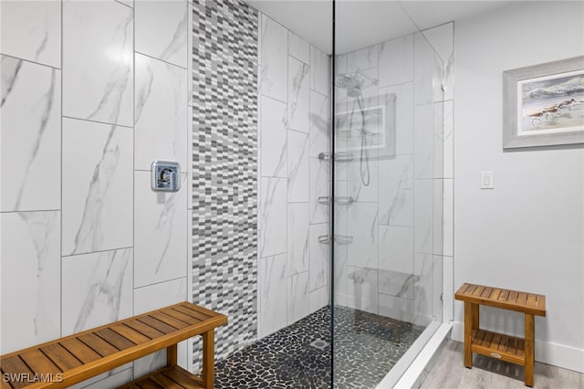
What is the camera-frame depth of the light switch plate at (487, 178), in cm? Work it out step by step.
Edge pixels: (487, 170), (487, 189)
Real size parallel to the image plane ≈ 13.8 cm
Apparent size = 189 − 170 = 19 px
Focal length ≈ 320 px
Distance = focal length × real size / apparent size = 320 × 13.8 / 19 = 232.4 cm
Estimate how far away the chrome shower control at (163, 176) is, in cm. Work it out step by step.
Edge pixels: (165, 160), (165, 191)
Real size parallel to the image plane ≈ 17.4 cm
Apparent size = 191 − 160 = 31 px
Distance = focal length × real size / apparent size = 320 × 17.4 / 31 = 179.6 cm
